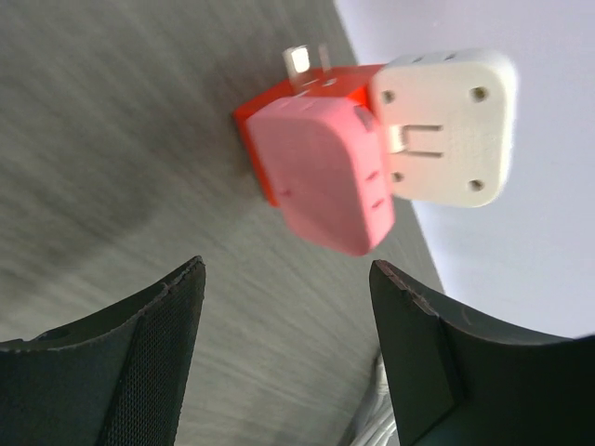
Input: Tell me: which way should the gripper move sideways to line up with the orange cube socket at (346, 81), left or right? Format: JSON
Output: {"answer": "right"}
Input: Which is positioned farther from the gripper's fingertips, the white adapter at (444, 106) or the pink plug at (319, 144)? Format: JSON
Output: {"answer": "white adapter"}
